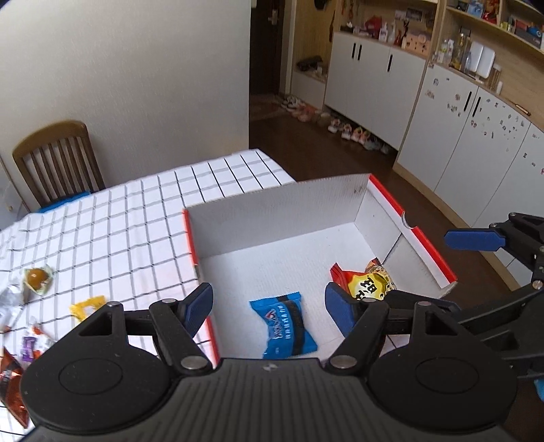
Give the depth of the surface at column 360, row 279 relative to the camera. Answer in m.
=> 0.290 metres.
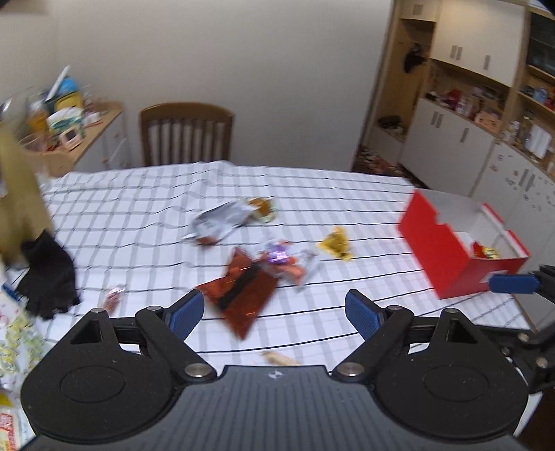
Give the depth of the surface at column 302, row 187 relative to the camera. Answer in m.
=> 0.612 metres.
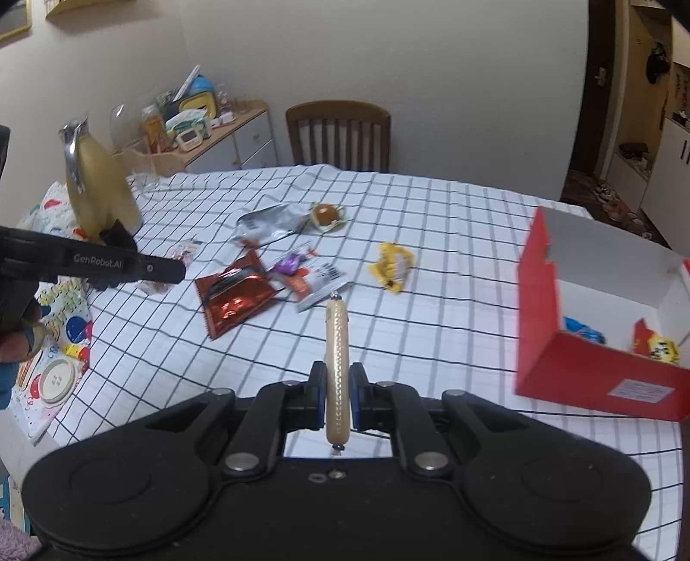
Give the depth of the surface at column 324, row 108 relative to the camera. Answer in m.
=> 1.091 metres.
